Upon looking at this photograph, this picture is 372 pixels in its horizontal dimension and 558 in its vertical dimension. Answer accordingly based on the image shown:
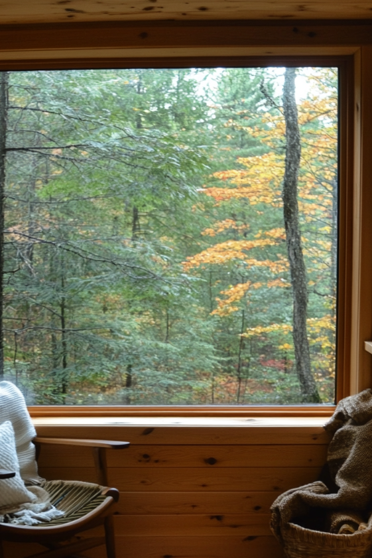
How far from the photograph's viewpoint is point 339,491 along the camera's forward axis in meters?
2.87

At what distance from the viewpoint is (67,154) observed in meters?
3.20

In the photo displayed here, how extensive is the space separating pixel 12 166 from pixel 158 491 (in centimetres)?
168

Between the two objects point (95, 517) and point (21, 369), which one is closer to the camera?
point (95, 517)

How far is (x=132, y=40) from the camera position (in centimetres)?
302

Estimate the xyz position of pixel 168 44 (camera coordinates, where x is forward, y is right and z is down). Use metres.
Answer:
(3.02, -0.08, -1.04)

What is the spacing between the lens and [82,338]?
321cm

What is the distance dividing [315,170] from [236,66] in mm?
619

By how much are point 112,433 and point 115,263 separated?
2.63 ft

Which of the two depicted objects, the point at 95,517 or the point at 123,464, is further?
the point at 123,464

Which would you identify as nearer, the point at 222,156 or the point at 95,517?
the point at 95,517

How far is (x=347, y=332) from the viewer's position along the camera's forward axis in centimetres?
324

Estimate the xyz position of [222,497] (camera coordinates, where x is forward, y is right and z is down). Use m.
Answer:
(3.07, 0.17, 1.00)

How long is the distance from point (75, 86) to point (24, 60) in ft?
0.86

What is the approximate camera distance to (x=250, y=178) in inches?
127

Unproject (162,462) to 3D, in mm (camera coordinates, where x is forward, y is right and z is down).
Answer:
(3055, -110, 837)

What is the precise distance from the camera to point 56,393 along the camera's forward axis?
10.6ft

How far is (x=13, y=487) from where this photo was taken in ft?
8.87

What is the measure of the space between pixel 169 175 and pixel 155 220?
223 mm

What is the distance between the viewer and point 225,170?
126 inches

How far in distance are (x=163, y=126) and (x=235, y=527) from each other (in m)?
1.90
